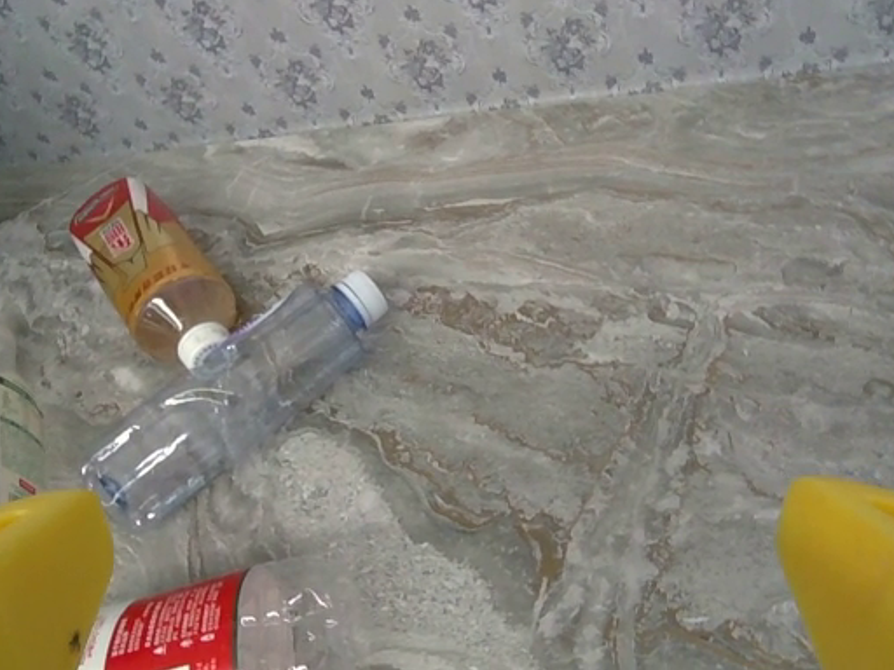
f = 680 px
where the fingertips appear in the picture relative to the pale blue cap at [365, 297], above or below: below
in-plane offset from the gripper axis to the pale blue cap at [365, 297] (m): left by 0.041, then down by 0.116
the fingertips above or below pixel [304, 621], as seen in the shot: above
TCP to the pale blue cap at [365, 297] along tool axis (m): 0.278
